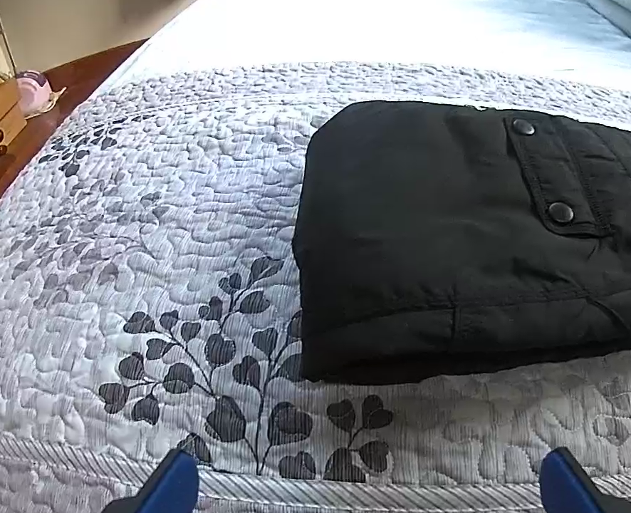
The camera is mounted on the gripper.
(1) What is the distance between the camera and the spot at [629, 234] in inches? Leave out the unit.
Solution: 9.6
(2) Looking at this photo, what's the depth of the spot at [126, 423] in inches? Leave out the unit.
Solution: 9.9
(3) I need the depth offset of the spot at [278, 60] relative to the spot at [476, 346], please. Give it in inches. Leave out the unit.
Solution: 17.8
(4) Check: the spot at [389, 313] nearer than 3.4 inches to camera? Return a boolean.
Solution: false
